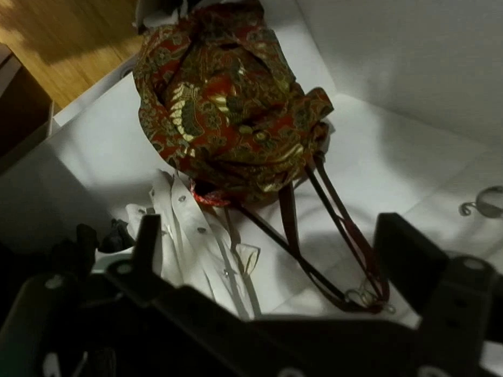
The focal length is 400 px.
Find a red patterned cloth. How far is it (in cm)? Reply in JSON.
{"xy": [234, 127], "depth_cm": 71.9}
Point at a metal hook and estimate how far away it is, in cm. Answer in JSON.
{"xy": [490, 211], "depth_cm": 60.7}
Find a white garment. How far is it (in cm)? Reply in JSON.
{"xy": [205, 265], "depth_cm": 67.2}
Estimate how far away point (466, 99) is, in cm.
66.7
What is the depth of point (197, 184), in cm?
80.2
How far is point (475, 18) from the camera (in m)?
0.557
